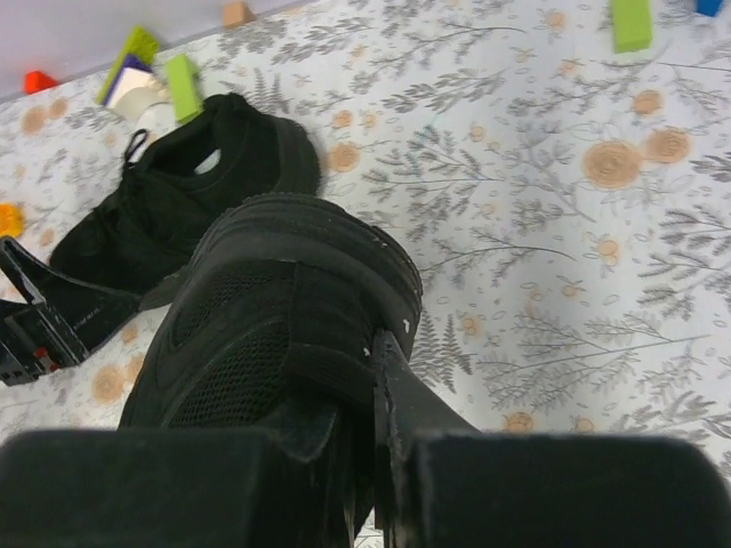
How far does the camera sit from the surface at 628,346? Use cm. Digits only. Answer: 34.6
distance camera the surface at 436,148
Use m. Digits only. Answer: 0.424
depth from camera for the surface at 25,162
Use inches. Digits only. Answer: 23.4
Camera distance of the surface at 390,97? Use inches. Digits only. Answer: 17.7
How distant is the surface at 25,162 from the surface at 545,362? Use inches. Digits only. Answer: 24.6
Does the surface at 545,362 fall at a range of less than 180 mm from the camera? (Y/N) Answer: N
